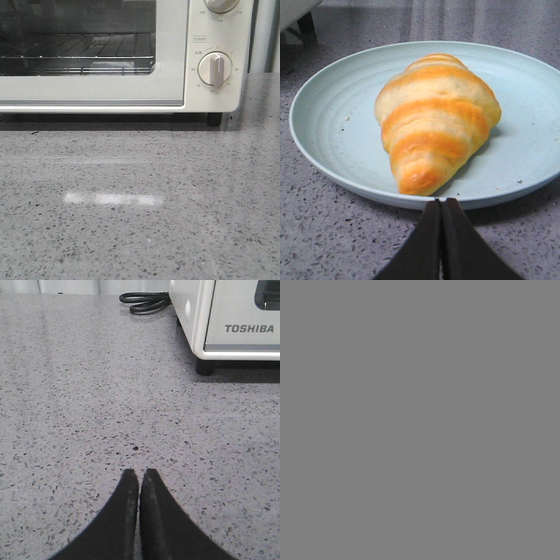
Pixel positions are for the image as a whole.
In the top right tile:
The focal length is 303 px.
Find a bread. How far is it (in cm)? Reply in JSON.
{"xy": [436, 118], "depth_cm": 17.5}
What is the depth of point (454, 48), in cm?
29.7
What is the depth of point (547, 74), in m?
0.253
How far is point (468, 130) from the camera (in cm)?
18.2
